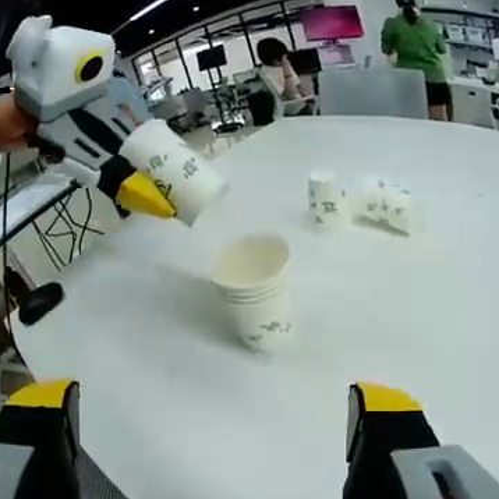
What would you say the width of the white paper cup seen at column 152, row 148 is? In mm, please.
~40 mm.

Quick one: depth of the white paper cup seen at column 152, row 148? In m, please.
~0.222 m.

